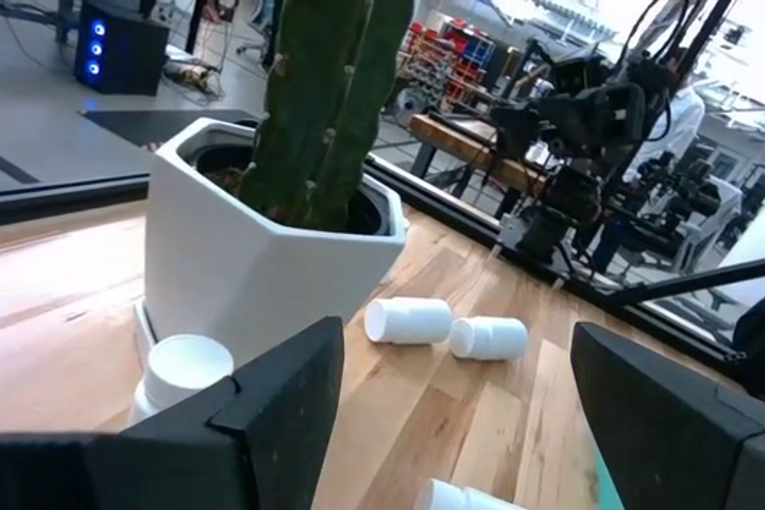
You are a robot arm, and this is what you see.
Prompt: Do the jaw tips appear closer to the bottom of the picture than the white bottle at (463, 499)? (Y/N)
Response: N.

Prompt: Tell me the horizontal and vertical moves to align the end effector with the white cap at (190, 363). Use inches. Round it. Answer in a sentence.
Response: Depth aside, aligning with the white cap at (190, 363) needs a move of 4 inches to the left and 2 inches down.

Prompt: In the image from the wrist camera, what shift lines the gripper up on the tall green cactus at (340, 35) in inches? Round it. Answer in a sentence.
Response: Along its own axes, the gripper should go toward the tall green cactus by 2 inches to the left and 3 inches up.

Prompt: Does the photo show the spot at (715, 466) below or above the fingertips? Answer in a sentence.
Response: In the photo, the spot at (715, 466) is below the fingertips.

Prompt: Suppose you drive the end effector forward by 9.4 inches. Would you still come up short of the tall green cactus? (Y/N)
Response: N

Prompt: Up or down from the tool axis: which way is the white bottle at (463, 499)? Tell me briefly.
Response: Move down.

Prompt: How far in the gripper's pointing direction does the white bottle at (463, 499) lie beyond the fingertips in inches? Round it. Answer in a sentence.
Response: The fingertips would come level with the white bottle at (463, 499) after a forward move of 4 inches.

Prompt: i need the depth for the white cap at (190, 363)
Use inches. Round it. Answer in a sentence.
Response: In this image, the depth of the white cap at (190, 363) is roughly 8 inches.

